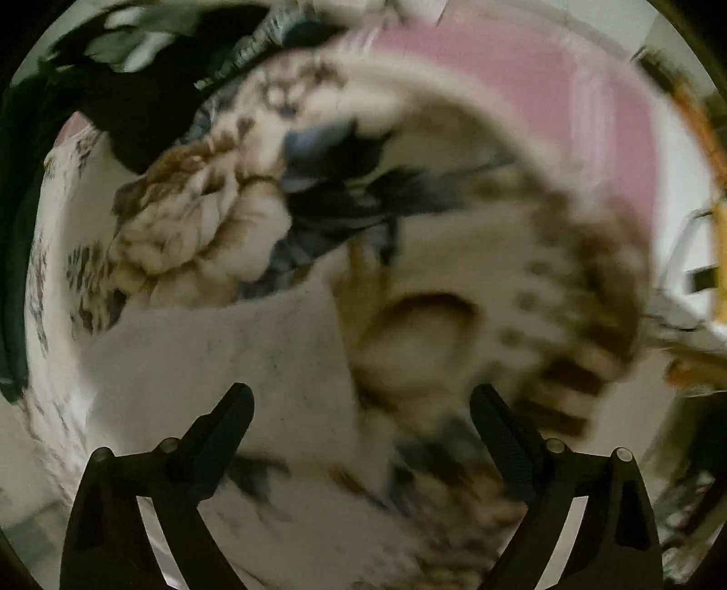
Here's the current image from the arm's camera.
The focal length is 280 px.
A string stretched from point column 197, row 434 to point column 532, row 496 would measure 0.095 m.
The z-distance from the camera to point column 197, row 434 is 0.065 m.
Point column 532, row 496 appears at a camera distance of 0.052 m.
